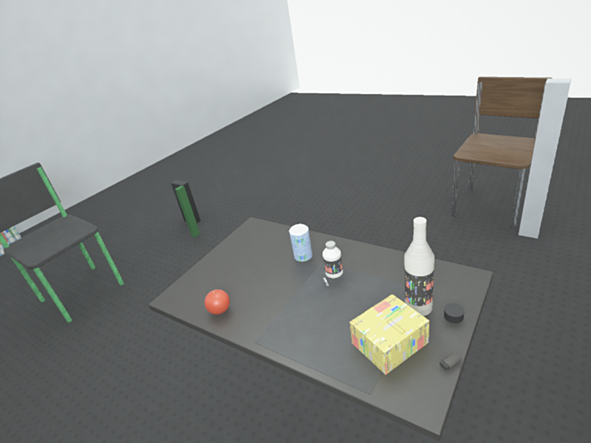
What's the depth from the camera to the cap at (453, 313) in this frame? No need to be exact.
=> 1.1 metres
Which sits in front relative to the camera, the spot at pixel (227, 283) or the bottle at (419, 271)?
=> the bottle at (419, 271)
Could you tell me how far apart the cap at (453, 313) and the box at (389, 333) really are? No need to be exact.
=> 0.2 metres
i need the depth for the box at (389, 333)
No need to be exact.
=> 1.0 metres
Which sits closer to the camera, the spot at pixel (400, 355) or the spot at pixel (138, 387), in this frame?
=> the spot at pixel (400, 355)
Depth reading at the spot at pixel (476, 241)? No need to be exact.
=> 2.6 metres
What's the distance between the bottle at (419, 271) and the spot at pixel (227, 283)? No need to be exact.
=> 0.7 metres
